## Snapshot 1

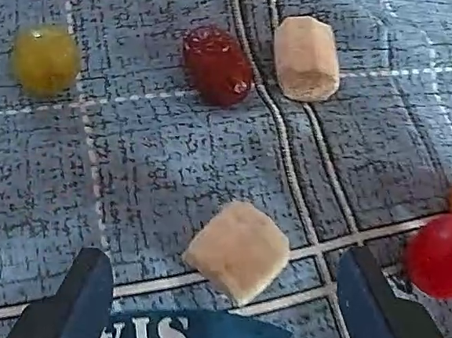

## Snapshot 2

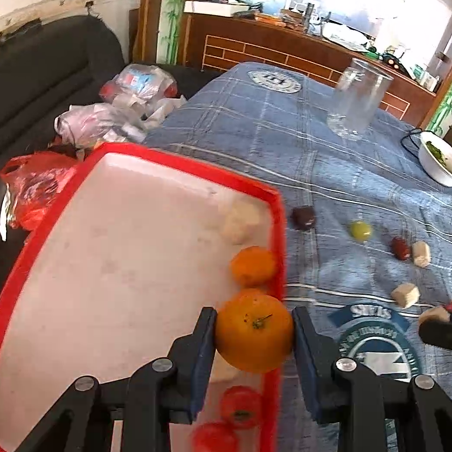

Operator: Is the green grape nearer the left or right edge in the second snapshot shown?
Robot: right
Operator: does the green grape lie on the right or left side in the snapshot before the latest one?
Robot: left
